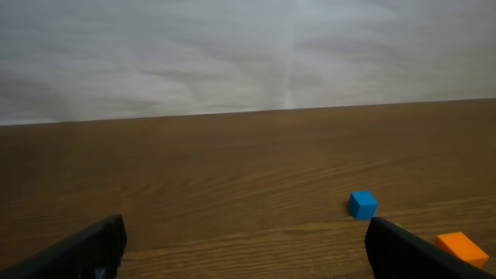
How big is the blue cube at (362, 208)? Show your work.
Actual span ≈ 3.9 cm
Edge pixels: (362, 191), (362, 219)
Apparent span = 219 − 191 = 28 px
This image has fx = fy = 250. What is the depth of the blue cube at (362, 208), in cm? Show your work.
Distance = focal length × actual span ÷ apparent span = 250 × 3.9 ÷ 28 = 34.8 cm
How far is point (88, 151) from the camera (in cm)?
47.8
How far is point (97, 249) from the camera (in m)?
0.082
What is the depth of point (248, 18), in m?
0.555
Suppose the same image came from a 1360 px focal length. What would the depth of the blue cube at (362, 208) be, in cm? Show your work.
Distance = focal length × actual span ÷ apparent span = 1360 × 3.9 ÷ 28 = 189.4 cm
